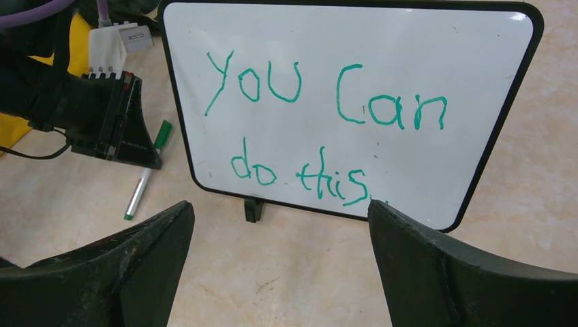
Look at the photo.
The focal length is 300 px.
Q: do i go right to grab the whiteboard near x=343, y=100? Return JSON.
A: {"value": true}
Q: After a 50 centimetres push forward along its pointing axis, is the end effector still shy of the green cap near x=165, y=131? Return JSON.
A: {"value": false}
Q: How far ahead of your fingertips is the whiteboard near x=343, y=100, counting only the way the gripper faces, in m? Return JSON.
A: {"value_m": 0.128}
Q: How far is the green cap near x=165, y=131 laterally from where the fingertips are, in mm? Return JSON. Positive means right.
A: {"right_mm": -169}
